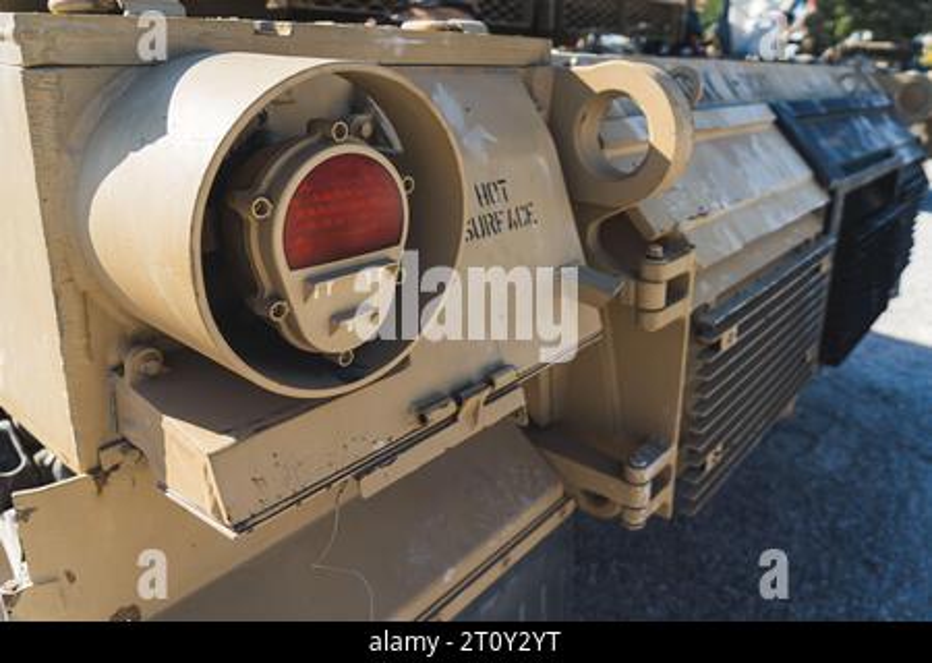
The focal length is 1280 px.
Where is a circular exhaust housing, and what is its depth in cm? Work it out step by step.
Location: (191, 183)
Edge pixels: (83, 175), (460, 245)
Apparent span = √((460 − 83)² + (245 − 175)²) = 383 px
True span ≈ 30.0 cm
Distance = focal length × true span / apparent span = 1280 × 30.0 / 383 = 100.3 cm
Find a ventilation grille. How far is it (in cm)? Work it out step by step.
Location: (748, 369)
Edge pixels: (680, 506), (823, 241)
Apparent span = √((823 − 680)² + (506 − 241)²) = 301 px
True span ≈ 41.9 cm
Distance = focal length × true span / apparent span = 1280 × 41.9 / 301 = 178.2 cm
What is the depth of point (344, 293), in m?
1.042
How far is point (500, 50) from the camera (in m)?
1.328
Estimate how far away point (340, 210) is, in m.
1.026
